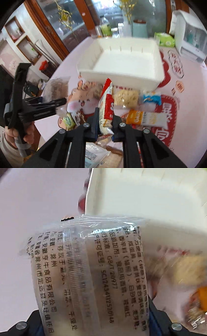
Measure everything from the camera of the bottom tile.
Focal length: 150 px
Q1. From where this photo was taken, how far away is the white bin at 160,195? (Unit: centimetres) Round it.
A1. 35 centimetres

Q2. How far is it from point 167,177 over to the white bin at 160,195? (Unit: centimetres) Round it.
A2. 7 centimetres

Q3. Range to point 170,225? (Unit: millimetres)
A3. 201 millimetres

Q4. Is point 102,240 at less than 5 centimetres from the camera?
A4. no

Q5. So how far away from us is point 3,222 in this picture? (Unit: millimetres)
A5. 289 millimetres

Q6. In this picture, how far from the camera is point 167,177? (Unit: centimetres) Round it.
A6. 36 centimetres

